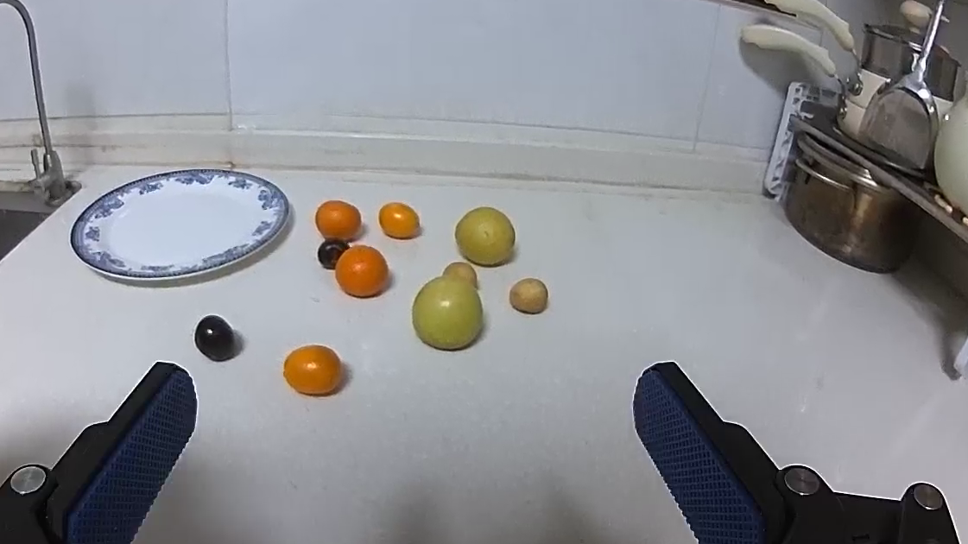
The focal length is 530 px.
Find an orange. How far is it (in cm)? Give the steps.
Location: (362, 269)
Opposite edges: (334, 271), (388, 271)
Size in the image = 388 - 334 = 54 px
Actual size ~ 3.9 cm
Depth = focal length * actual size / size in the image = 530 * 3.9 / 54 = 38.3 cm
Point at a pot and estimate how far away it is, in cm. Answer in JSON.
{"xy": [856, 218], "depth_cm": 43.4}
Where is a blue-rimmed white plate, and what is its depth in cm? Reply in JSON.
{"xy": [180, 223], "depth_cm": 47.3}
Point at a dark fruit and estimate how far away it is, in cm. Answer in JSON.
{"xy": [213, 336], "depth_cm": 31.2}
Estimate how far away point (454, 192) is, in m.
0.57
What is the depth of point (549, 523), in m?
0.22
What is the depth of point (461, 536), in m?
0.22
